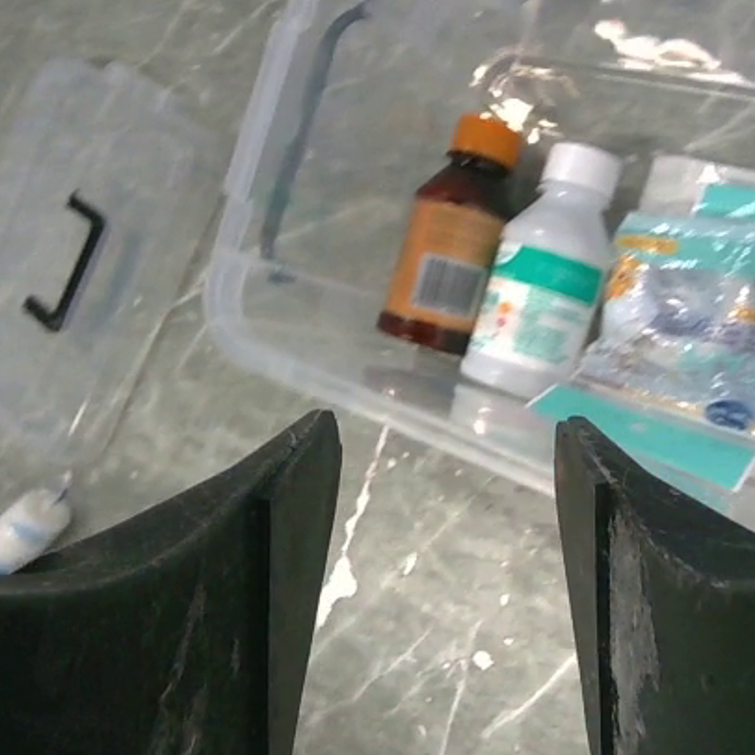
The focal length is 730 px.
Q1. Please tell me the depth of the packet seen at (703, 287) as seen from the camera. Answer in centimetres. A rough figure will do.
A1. 25 centimetres

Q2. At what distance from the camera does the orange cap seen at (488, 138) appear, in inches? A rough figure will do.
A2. 12 inches

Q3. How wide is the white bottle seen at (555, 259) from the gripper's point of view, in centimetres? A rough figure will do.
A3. 4 centimetres

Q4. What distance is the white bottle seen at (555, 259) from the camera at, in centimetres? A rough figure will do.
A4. 27 centimetres

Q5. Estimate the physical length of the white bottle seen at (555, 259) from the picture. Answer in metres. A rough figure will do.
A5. 0.10 metres

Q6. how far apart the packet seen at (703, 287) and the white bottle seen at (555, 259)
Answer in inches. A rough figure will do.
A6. 2 inches

